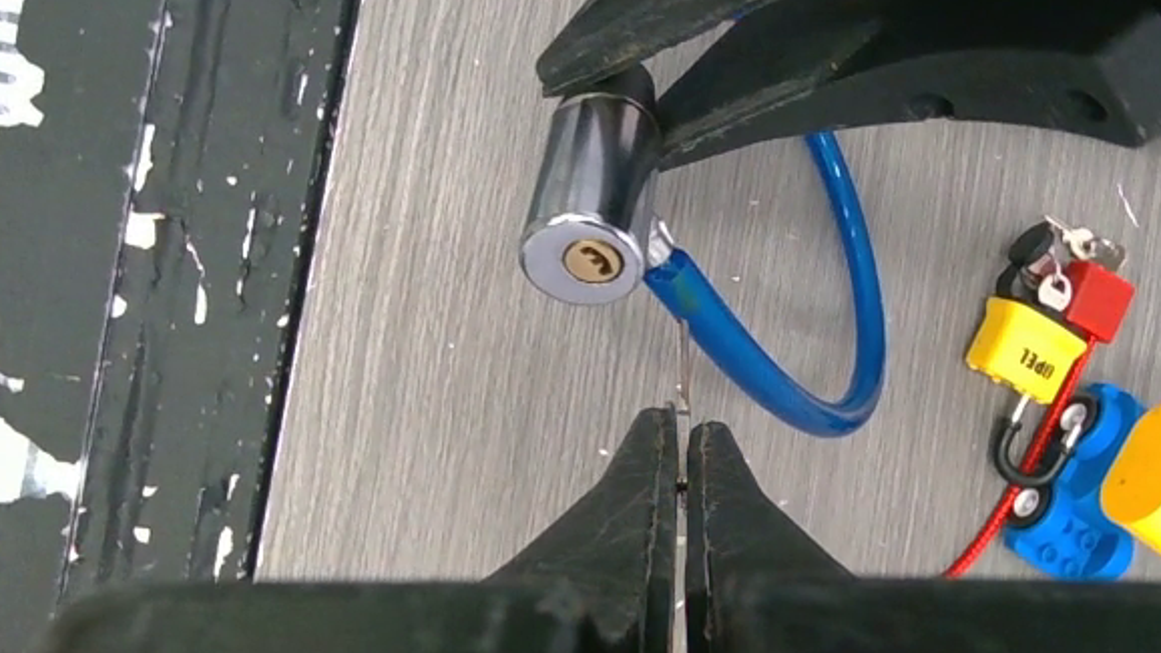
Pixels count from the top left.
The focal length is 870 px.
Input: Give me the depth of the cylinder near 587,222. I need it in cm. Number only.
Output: 16.0
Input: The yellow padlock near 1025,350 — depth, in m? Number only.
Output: 0.400
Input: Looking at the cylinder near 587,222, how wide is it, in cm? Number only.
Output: 2.2
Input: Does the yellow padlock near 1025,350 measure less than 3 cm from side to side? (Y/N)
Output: N.
